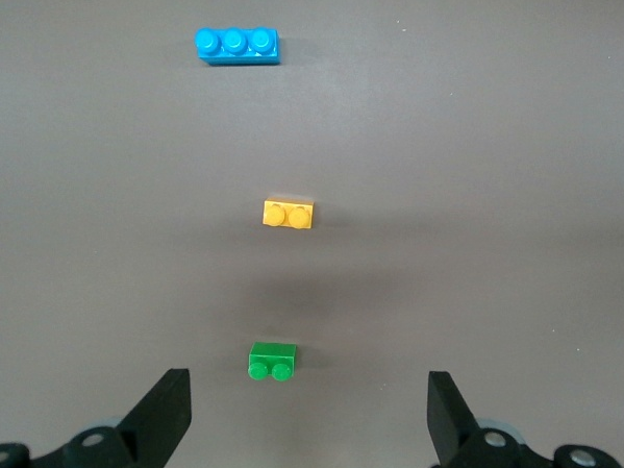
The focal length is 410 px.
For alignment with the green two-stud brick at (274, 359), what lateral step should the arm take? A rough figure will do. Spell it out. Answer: eight centimetres to the left
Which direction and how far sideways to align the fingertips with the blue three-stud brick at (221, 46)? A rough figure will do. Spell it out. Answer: thirteen centimetres to the left
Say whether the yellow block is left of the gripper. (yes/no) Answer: yes
